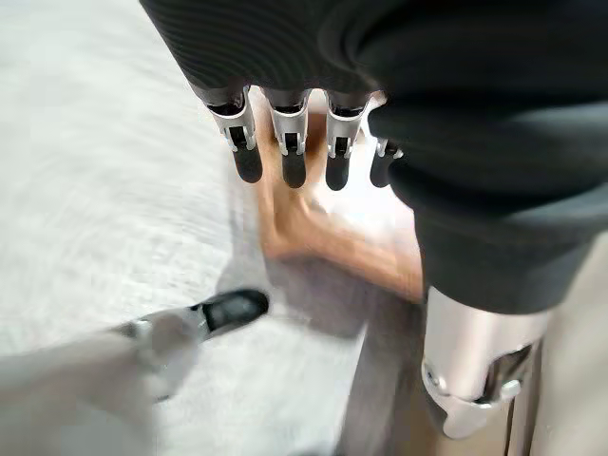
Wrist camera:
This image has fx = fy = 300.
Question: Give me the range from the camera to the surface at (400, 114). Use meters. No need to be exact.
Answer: Looks like 0.06 meters.

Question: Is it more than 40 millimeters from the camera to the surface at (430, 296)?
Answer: Yes

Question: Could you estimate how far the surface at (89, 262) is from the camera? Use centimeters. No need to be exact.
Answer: About 51 centimeters.

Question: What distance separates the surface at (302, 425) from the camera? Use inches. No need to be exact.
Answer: Roughly 21 inches from the viewpoint.

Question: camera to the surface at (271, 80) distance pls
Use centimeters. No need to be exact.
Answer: Roughly 8 centimeters from the viewpoint.

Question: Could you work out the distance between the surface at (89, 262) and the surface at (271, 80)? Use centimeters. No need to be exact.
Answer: Just about 57 centimeters.

